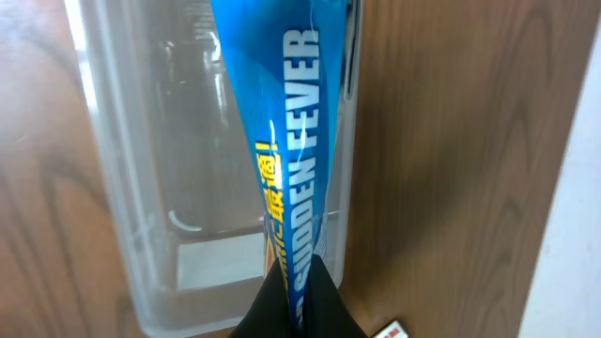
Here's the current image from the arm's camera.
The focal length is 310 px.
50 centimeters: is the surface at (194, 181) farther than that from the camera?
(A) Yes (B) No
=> (B)
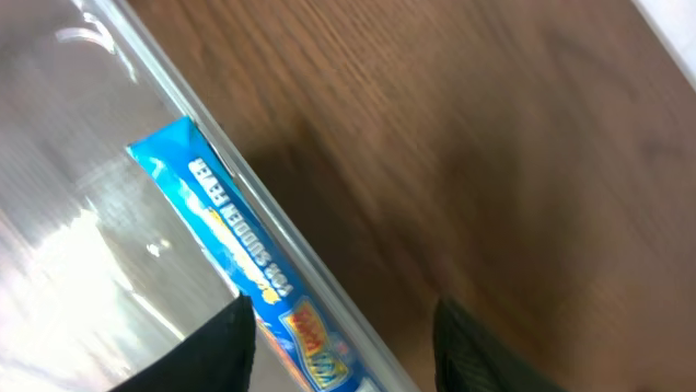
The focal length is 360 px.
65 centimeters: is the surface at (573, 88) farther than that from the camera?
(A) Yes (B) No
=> (B)
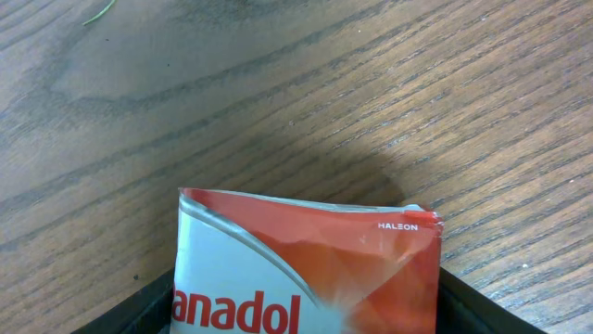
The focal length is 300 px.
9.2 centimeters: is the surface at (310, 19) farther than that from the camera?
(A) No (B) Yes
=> (B)
